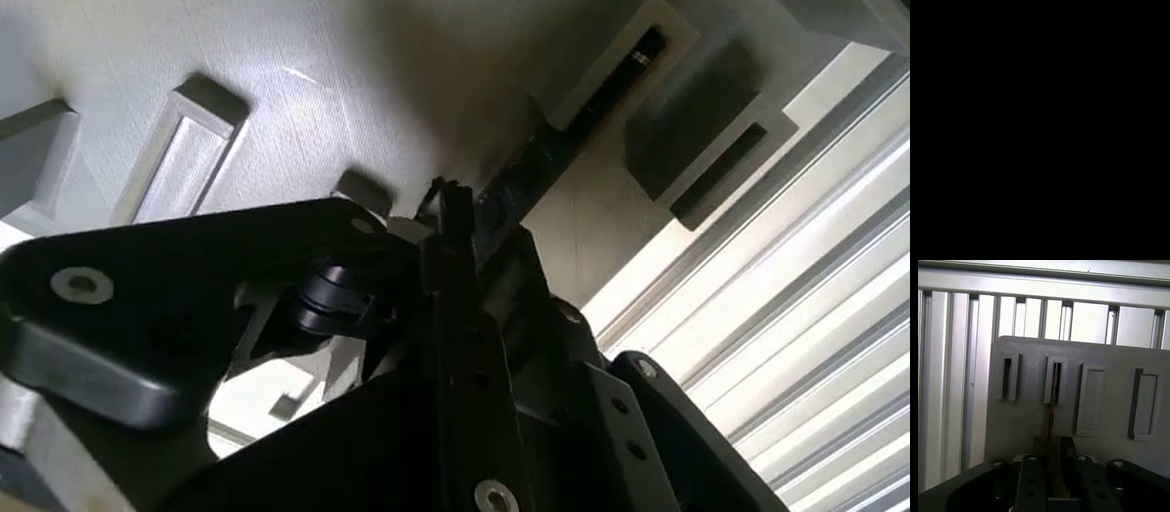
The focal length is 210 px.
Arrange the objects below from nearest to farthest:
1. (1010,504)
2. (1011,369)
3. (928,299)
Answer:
1. (1010,504)
2. (1011,369)
3. (928,299)

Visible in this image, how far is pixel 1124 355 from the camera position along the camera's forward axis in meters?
0.171

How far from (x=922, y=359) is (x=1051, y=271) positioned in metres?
0.133

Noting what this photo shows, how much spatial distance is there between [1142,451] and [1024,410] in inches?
4.20

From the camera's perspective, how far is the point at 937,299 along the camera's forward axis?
172mm

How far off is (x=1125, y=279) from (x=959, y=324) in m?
0.146

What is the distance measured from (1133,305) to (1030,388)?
11.3 centimetres

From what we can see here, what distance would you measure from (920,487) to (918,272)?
0.189m

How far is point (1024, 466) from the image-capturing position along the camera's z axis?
106 millimetres

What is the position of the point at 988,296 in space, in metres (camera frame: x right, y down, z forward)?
(-0.047, -0.075, 0.173)

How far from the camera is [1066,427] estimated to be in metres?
0.174

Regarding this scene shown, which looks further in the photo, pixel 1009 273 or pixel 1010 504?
pixel 1009 273

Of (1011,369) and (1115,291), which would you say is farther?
(1115,291)

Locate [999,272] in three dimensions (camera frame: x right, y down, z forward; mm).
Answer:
(-38, -96, 175)

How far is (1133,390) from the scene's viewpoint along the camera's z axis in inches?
6.82

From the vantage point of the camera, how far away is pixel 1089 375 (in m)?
0.167

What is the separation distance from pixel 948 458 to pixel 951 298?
140 mm

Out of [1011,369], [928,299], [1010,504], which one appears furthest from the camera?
[928,299]

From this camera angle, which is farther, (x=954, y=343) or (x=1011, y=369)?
(x=954, y=343)

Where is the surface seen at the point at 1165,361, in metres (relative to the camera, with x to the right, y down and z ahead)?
(0.100, -0.020, 0.173)

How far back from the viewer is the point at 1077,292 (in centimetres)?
17.5

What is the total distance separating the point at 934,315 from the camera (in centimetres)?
17.2

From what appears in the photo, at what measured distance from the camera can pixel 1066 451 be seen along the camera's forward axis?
0.134 m
